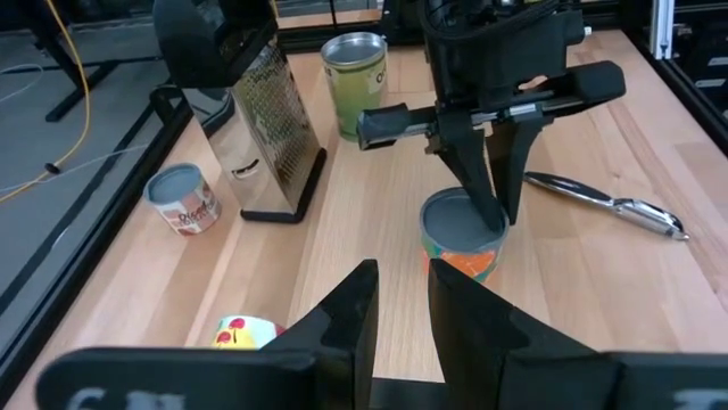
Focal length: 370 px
**Question:** What would it take, sideways and vertically, for the arm to point at the can located at column 355, row 51 in centimeters? Format: JSON Use signs: + is left and up.
**Answer:** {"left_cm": 2.4, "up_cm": 7.9}

